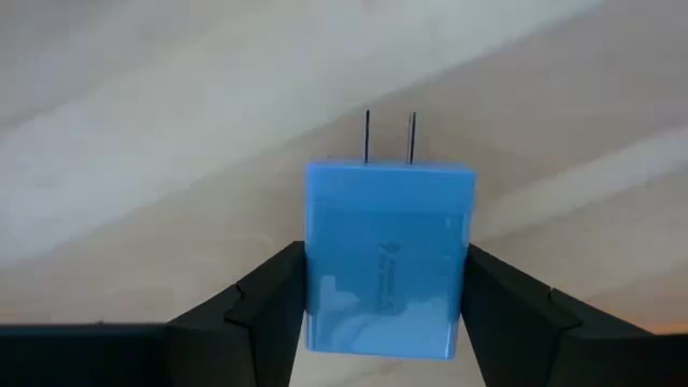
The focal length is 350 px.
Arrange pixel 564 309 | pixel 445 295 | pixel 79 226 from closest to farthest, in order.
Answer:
pixel 564 309 < pixel 445 295 < pixel 79 226

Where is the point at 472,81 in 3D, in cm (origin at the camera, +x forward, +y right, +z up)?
(11.6, 4.2, 3.9)

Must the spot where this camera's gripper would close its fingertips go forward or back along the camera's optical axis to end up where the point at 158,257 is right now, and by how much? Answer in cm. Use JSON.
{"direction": "forward", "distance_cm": 2.4}

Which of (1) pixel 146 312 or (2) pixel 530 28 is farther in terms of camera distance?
(1) pixel 146 312

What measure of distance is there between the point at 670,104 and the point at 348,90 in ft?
0.34

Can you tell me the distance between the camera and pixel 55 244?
13.7cm

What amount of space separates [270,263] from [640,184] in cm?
12.3

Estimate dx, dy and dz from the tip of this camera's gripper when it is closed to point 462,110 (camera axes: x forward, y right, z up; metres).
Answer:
(0.008, 0.029, 0.048)

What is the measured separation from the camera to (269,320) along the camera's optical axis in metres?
0.07

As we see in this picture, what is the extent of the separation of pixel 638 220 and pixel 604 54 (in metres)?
0.06

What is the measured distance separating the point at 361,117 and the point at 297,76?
2.6 centimetres

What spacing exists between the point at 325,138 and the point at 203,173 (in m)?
0.05

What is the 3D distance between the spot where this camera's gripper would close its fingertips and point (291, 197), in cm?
3.9

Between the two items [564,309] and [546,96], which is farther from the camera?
[546,96]

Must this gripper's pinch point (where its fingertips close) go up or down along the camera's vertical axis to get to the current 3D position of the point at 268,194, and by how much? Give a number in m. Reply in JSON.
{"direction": "up", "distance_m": 0.020}

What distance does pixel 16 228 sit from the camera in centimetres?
13.7

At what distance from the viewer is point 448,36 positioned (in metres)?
0.11

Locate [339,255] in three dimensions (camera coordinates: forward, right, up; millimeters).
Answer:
(95, -2, -16)

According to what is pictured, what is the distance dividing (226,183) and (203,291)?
4.4 centimetres

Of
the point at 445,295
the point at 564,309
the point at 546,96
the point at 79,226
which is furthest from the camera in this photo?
the point at 79,226

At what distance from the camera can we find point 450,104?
0.384 ft

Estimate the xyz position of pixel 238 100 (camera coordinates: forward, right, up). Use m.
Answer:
(0.123, -0.039, 0.034)

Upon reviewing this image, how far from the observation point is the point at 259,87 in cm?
12.1

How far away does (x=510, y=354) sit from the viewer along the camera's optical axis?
0.241ft

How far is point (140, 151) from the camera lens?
12.8 centimetres

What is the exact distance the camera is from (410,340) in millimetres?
97

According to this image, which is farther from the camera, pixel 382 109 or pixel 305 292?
pixel 382 109
